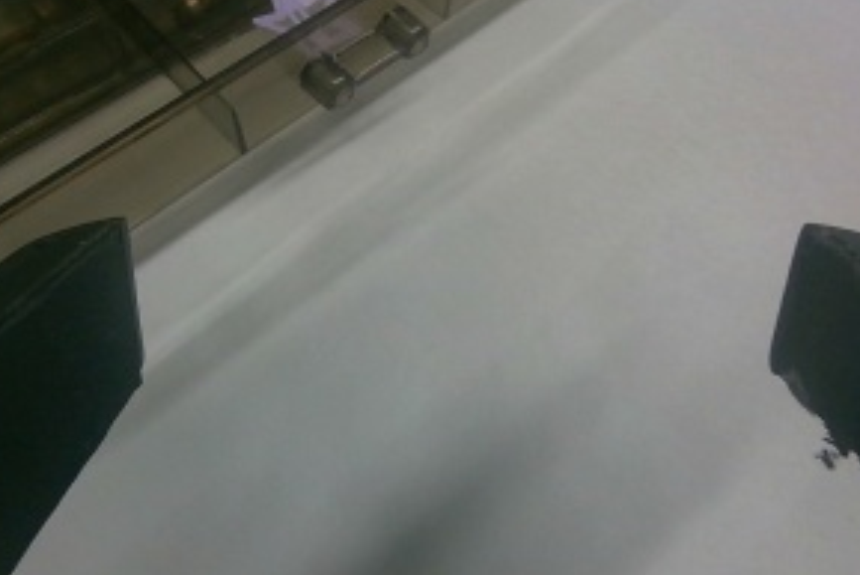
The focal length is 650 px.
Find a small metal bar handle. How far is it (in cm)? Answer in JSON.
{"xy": [346, 67], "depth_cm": 15.8}
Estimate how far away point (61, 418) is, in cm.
7.0
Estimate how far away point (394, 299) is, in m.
0.178
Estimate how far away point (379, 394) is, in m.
0.165
